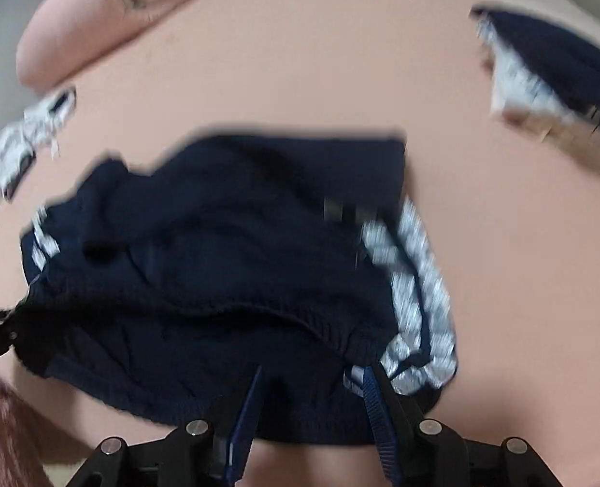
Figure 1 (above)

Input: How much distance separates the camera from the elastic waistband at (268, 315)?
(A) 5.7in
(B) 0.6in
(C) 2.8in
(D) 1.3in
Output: (A) 5.7in
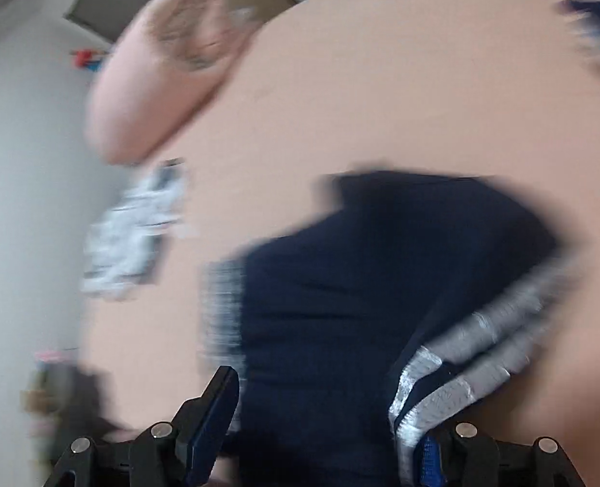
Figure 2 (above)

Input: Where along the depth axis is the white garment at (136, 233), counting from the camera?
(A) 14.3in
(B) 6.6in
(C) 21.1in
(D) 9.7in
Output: (C) 21.1in
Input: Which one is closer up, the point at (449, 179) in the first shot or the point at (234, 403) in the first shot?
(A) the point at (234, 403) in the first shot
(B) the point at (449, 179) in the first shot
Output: (A) the point at (234, 403) in the first shot
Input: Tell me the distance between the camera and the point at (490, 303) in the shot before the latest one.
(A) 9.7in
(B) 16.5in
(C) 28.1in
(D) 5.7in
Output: (D) 5.7in
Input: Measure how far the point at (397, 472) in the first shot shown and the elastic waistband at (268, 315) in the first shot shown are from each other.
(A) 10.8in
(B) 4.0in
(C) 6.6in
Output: (B) 4.0in
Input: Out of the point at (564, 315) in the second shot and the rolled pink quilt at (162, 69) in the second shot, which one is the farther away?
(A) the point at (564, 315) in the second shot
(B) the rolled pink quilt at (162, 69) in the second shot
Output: (B) the rolled pink quilt at (162, 69) in the second shot
